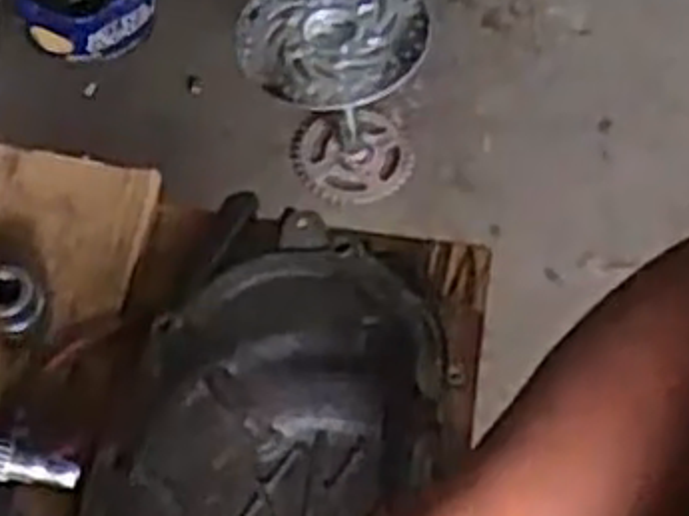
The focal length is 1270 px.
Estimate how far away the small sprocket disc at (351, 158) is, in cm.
158.9
